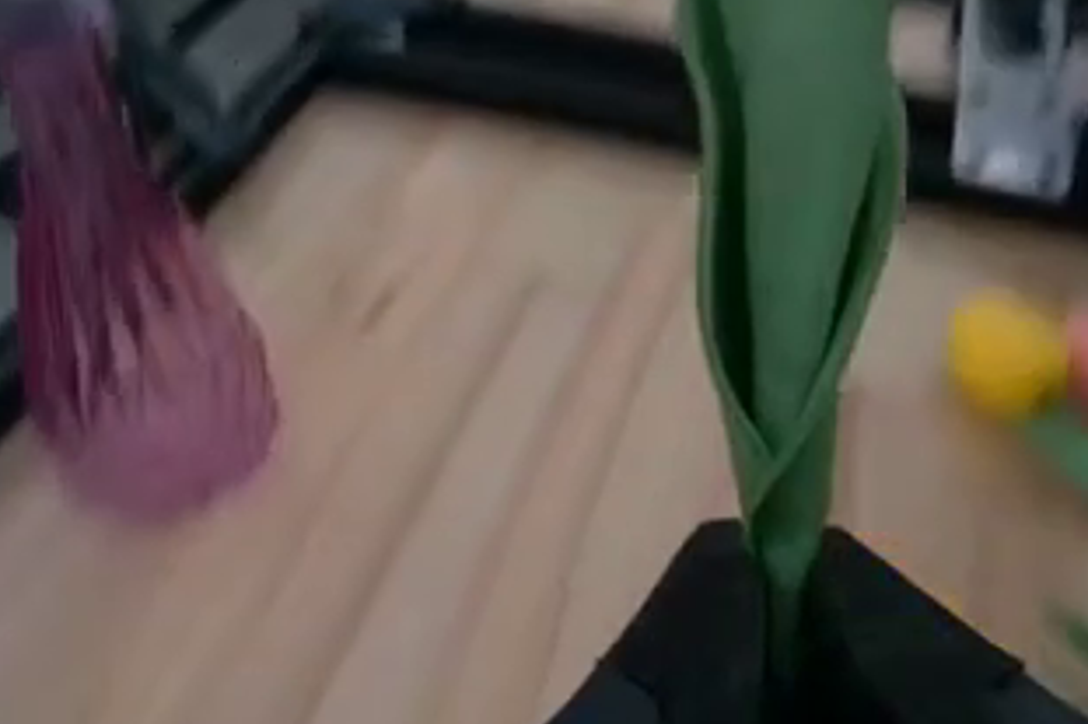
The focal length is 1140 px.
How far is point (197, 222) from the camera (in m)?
0.432
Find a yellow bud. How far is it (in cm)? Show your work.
Position in the image: (1005, 344)
Endpoints: (1009, 295), (1009, 417)
Span in the image = 417 - 295 = 122 px
Actual span ~ 4.2 cm
Depth = focal length * actual span / span in the image = 1140 * 4.2 / 122 = 39.2 cm
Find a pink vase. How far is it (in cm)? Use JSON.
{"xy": [141, 344], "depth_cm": 29.0}
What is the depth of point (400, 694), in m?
0.303
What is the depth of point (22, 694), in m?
0.293
